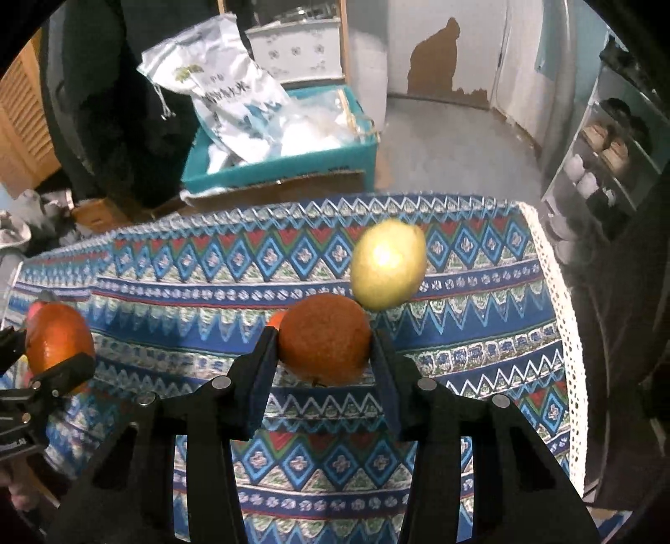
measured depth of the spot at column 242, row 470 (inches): 6.8
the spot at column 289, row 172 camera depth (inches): 16.1
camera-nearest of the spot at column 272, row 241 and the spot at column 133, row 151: spot at column 272, row 241
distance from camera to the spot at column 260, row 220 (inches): 11.0
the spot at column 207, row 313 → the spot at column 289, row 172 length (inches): 10.6
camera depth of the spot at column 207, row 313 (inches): 10.0
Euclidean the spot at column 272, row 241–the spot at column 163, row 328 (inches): 6.3
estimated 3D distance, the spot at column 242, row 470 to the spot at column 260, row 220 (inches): 10.2
